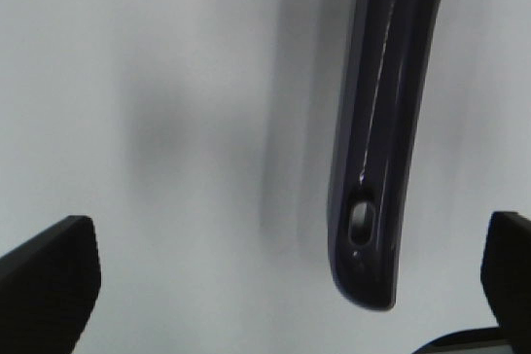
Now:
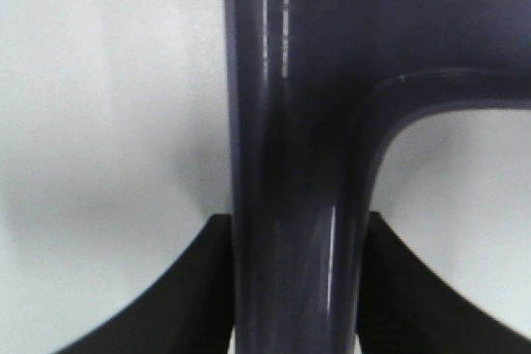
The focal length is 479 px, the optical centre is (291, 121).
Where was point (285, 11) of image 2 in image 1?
out of view
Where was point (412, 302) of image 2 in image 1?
on the gripper
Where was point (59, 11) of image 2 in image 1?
out of view
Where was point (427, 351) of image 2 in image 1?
on the gripper
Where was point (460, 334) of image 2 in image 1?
on the gripper
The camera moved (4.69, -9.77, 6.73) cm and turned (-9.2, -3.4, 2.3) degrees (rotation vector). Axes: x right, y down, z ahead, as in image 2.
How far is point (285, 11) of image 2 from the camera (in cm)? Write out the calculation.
In image 1: out of view, so can't triangulate
Estimated depth ~ 11.0 cm
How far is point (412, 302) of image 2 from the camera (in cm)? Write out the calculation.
In image 1: it moves with the camera, so can't triangulate
Estimated depth ~ 7.9 cm
